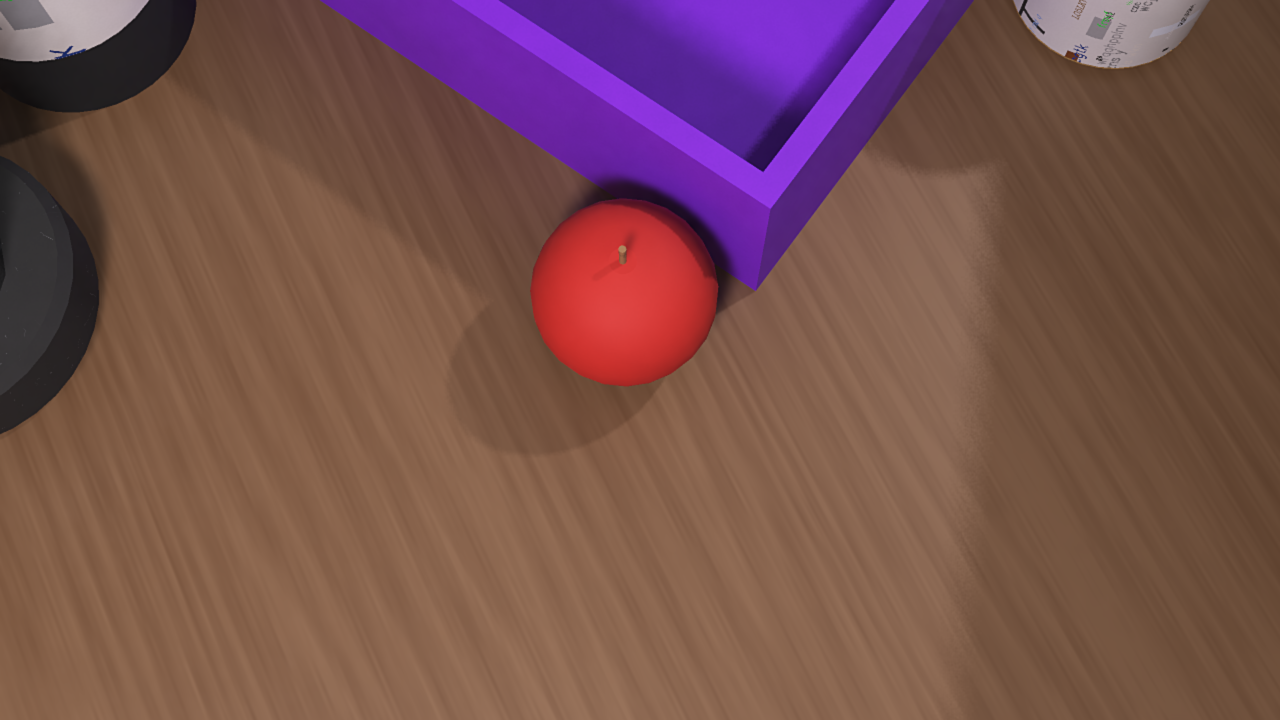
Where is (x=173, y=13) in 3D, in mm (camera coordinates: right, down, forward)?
(-175, -130, 591)

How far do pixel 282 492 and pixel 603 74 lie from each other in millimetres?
184

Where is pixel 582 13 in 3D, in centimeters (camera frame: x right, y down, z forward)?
(-2.2, -13.4, 60.9)

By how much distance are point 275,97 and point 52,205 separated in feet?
0.311

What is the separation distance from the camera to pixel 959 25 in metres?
0.610

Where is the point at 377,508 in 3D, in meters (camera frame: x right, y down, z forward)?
(-0.092, 0.052, 0.552)

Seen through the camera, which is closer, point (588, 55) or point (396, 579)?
point (396, 579)

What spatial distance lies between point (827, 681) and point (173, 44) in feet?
1.111

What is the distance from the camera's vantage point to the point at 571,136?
56.5cm

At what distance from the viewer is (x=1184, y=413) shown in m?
0.561

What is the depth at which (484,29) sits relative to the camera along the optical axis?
1.748 ft

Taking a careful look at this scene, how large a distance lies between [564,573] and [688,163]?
0.147m

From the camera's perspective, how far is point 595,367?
52.8 cm

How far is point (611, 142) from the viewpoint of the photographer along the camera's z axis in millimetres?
545

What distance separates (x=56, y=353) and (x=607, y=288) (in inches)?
7.68

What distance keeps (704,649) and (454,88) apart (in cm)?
23.1

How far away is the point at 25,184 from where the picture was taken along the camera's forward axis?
21.78 inches

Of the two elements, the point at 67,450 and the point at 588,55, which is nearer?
the point at 67,450

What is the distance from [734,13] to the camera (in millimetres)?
609

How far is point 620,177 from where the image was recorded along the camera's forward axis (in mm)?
568
